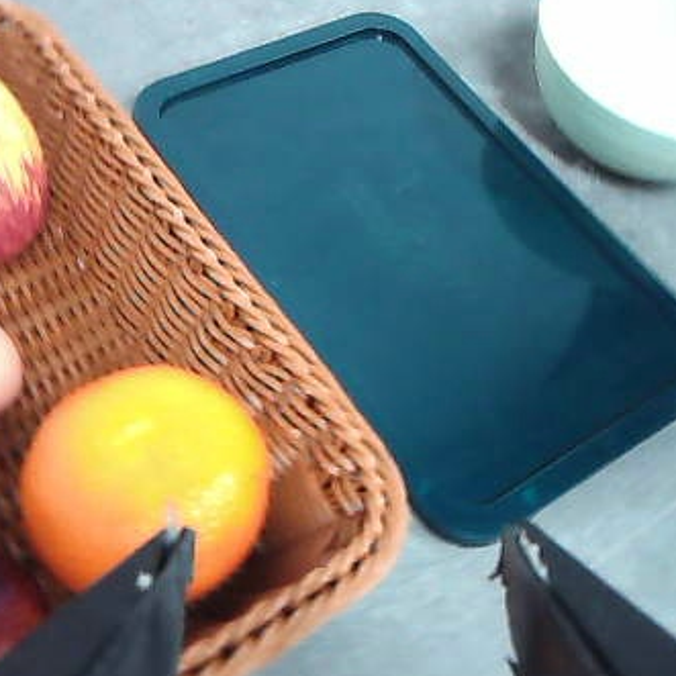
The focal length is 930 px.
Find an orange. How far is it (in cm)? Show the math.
Position in the image: (148, 452)
Edge pixels: (23, 469), (265, 490)
Span in pixels = sqrt((265 - 23)**2 + (490 - 469)**2) = 243 px
Actual span ~ 7.3 cm
Distance from the camera = focal length * actual span / span in pixels = 930 * 7.3 / 243 = 27.9 cm
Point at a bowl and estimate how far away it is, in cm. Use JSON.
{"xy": [672, 74], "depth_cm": 53.4}
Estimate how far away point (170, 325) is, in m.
0.35
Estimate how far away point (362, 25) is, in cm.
50.1
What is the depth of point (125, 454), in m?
0.28
